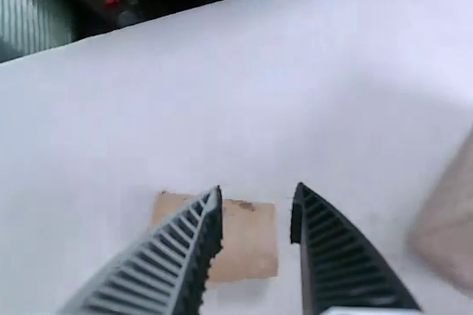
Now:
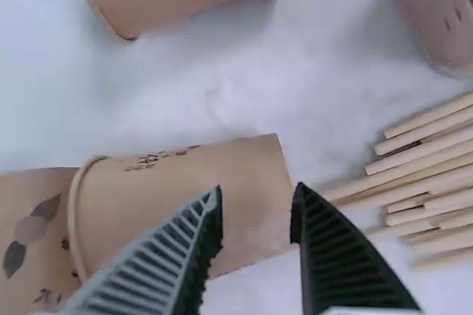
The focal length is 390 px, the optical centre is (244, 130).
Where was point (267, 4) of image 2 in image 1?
[260, 282]
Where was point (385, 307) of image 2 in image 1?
on the gripper
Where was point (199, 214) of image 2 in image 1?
on the gripper
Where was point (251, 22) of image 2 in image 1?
[249, 293]
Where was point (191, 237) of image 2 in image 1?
on the gripper
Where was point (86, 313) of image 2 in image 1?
on the gripper
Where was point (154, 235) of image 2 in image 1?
on the gripper
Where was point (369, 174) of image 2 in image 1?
out of view
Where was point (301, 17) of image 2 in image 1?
[282, 296]
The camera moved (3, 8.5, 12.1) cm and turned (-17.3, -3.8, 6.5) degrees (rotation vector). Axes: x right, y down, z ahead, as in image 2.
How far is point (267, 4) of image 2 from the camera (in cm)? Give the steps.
Same point in image 1: (260, 282)
Lens distortion: small
Corrected for the turn = (260, 282) rotated by (17.3, 3.8, -6.5) degrees = (294, 154)
Parallax in y = 154 − 4 = 150 px
Pixels from centre = 154 − 130 = 24 px
Depth = (focal length × move down − pixels from centre × move ahead) ÷ parallax = (390 × 8.5 − 24 × 12.1) ÷ 150 = (3315 − 290.4) ÷ 150 = 3024.6 ÷ 150 = 20.2 cm
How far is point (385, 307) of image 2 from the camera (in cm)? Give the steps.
Same point in image 1: it moves with the camera, so can't triangulate
Depth by eye ≈ 8.2 cm
